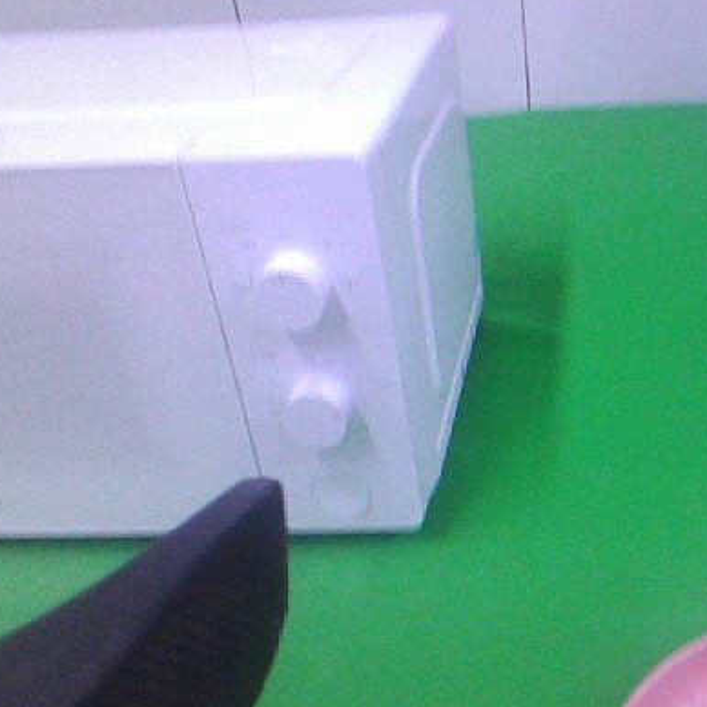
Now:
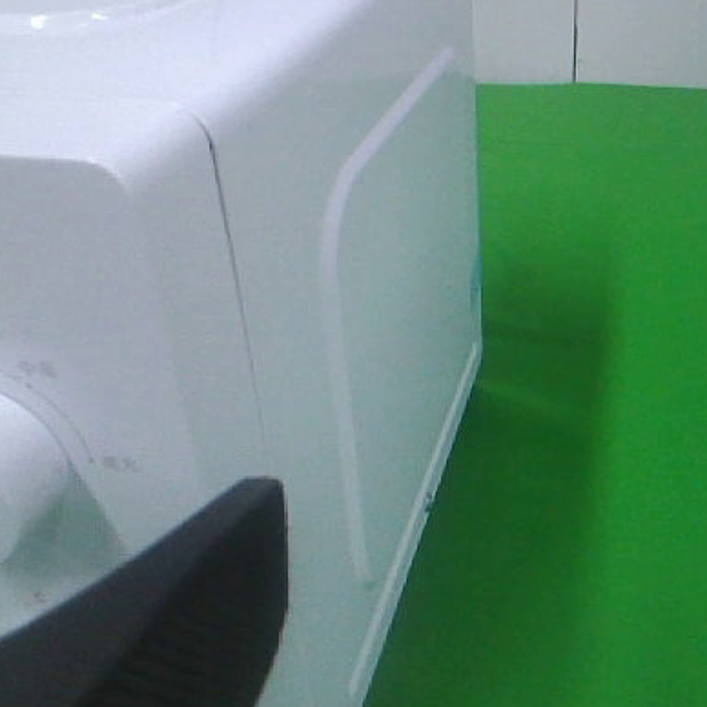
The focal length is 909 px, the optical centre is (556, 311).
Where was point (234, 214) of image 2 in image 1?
[388, 179]
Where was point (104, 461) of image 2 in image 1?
[344, 286]
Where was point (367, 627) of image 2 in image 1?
[441, 415]
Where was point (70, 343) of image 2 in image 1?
[335, 233]
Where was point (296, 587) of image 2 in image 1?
[414, 365]
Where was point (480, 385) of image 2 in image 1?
[485, 310]
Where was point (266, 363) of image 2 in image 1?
[400, 248]
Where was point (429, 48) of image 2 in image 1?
[445, 100]
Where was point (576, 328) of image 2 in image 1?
[545, 273]
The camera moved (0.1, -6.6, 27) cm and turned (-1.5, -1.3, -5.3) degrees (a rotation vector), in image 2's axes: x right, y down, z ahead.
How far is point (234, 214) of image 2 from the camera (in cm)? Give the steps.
In image 1: (388, 179)
Lens distortion: small
With the camera's turn undone = (388, 179) rotated by (1.5, 1.3, 5.3) degrees = (423, 141)
Disparity in x = 423 - 234 = 189 px
Pixels from centre = 423 - 556 = -133 px
Depth = (focal length * move right - pixels from centre * move ahead) / disparity = (909 * 0.1 - (-133) * 27) / 189 = (90.9 - (-3591)) / 189 = 3681.9 / 189 = 19.5 cm
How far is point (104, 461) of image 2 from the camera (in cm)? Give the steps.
In image 1: (344, 286)
Lens distortion: small
With the camera's turn undone = (344, 286) rotated by (1.5, 1.3, 5.3) degrees = (370, 244)
Disparity in x = 370 - 104 = 266 px
Pixels from centre = 370 - 556 = -186 px
Depth = (focal length * move right - pixels from centre * move ahead) / disparity = (909 * 0.1 - (-186) * 27) / 266 = (90.9 - (-5022)) / 266 = 5112.9 / 266 = 19.2 cm
